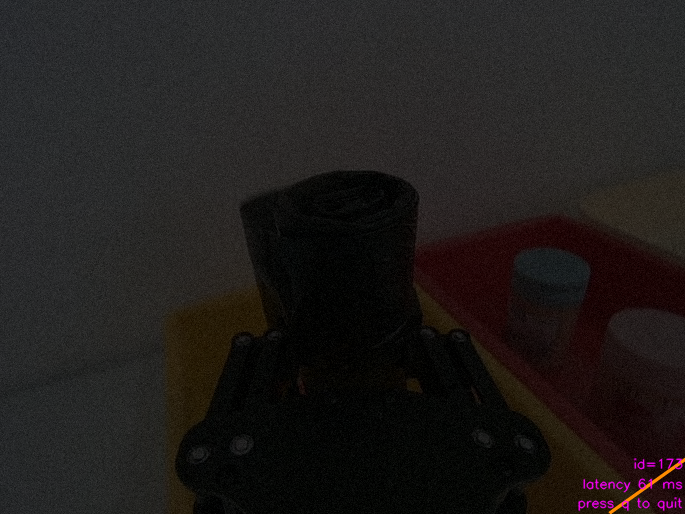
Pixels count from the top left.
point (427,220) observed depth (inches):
17
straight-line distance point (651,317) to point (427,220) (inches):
9
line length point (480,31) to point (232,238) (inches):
11
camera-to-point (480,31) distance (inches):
14
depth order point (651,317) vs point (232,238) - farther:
point (232,238)
